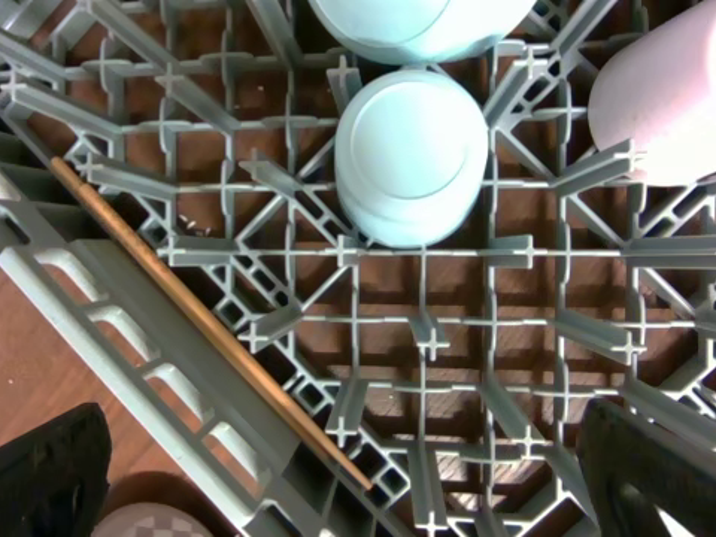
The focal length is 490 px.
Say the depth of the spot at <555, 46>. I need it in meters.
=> about 0.260 m
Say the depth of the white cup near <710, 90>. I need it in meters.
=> about 0.180 m
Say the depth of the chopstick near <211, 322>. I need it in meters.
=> about 0.272 m
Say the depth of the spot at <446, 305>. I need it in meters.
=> about 0.289 m
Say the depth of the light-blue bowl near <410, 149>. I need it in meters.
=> about 0.179 m
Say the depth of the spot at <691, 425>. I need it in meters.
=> about 0.213 m
